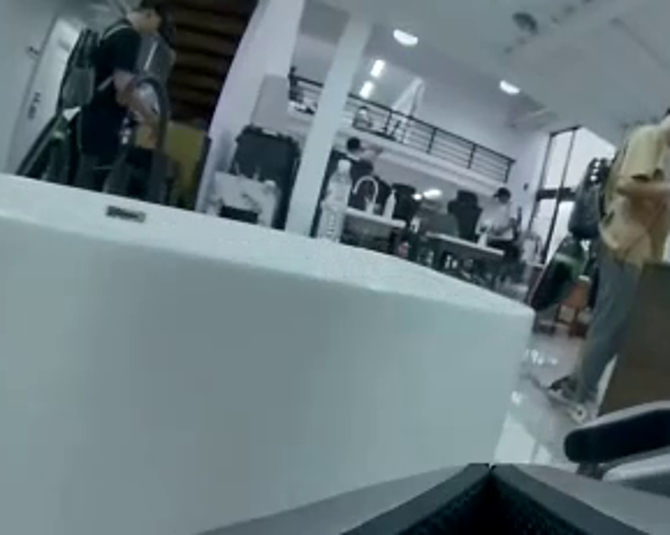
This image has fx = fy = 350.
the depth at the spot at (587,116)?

128 in

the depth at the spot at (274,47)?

159 in

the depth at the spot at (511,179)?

199 in

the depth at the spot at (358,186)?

127 in

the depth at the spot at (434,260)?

137 in

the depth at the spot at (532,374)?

76 in

